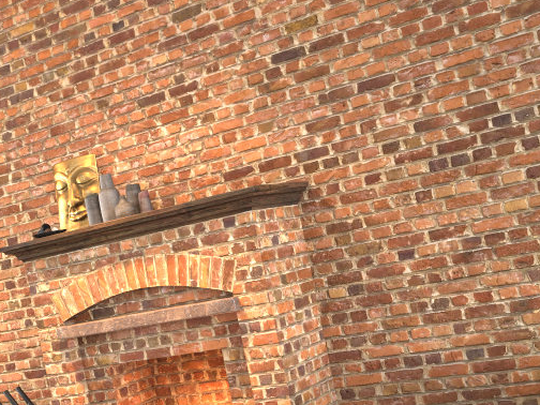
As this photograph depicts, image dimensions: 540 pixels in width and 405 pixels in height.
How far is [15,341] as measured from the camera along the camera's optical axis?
278 inches

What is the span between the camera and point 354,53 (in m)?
5.57

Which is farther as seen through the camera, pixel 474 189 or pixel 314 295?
pixel 314 295

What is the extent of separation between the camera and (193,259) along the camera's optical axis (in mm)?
5550

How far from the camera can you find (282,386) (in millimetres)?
5297

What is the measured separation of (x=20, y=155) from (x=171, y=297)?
191 cm

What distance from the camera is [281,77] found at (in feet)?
19.1

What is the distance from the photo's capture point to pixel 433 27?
5.32 metres

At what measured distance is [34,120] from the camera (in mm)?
6825

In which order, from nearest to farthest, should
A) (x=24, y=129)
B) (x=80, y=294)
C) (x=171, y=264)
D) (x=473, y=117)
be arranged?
(x=473, y=117)
(x=171, y=264)
(x=80, y=294)
(x=24, y=129)

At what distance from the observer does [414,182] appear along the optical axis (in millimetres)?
5426

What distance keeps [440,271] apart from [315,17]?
1.66 meters

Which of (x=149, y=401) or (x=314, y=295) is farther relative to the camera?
(x=149, y=401)

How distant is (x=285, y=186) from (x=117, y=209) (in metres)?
1.19

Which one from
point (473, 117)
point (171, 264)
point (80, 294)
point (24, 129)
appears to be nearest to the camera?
point (473, 117)

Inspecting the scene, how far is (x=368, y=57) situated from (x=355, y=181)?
2.34ft

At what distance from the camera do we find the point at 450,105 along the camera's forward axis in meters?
5.30

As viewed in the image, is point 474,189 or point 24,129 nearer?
point 474,189

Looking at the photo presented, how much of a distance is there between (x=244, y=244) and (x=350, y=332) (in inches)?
34.7

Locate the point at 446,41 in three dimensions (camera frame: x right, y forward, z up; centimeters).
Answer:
(96, 529, 88)

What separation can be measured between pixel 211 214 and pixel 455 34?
1.67m

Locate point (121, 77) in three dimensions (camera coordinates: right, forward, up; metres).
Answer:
(-1.00, 6.41, 0.83)

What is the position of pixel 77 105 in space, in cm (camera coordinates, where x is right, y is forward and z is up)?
(-134, 662, 67)
